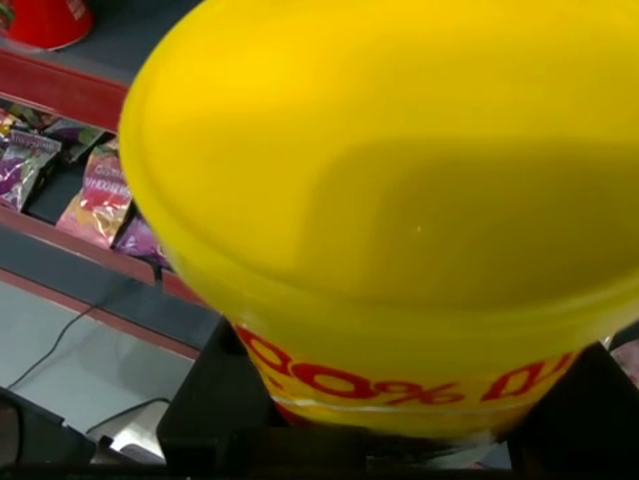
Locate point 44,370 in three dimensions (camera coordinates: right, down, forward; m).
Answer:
(-0.695, 0.330, 1.166)

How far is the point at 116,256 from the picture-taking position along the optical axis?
76.1 centimetres

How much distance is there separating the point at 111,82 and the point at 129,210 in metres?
0.477

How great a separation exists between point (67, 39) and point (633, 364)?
731 mm

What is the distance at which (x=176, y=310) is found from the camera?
3.658 feet

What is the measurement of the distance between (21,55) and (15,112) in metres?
0.666

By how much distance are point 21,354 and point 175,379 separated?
1.335 ft

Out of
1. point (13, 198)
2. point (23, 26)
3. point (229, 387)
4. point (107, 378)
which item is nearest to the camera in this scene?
point (229, 387)

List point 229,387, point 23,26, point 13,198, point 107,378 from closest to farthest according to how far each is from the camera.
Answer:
point 229,387, point 23,26, point 13,198, point 107,378

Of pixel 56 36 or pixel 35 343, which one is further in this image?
pixel 35 343

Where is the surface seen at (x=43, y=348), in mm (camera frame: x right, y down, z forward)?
(-710, 281, 1185)

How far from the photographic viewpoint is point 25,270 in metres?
1.194

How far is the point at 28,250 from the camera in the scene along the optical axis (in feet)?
3.988

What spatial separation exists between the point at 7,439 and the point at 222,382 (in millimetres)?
346

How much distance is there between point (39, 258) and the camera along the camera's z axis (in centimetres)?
120.3

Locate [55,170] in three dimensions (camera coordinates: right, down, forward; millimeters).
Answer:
(-482, -128, 841)

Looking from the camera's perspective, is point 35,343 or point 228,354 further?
point 35,343

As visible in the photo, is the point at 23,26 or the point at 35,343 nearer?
the point at 23,26

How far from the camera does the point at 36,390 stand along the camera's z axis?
1150 mm

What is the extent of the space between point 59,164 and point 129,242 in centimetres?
23.9

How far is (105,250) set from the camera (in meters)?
0.761

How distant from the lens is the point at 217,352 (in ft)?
0.290

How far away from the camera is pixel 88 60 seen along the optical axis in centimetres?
34.2
